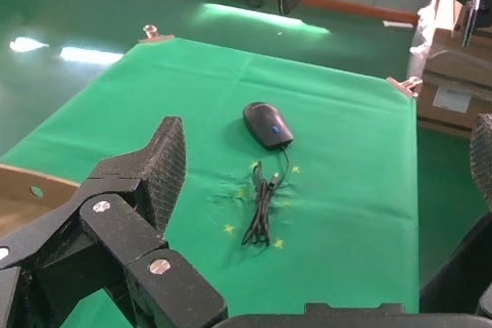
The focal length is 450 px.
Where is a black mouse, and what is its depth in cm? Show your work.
Position in the image: (267, 125)
Endpoints: (254, 138), (280, 113)
Span in pixels = √((280 − 254)² + (138 − 113)²) = 36 px
True span ≈ 6.0 cm
Distance = focal length × true span / span in pixels = 450 × 6.0 / 36 = 75.0 cm
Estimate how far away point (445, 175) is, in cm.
179.5
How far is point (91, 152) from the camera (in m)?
0.68
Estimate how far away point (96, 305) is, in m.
0.48
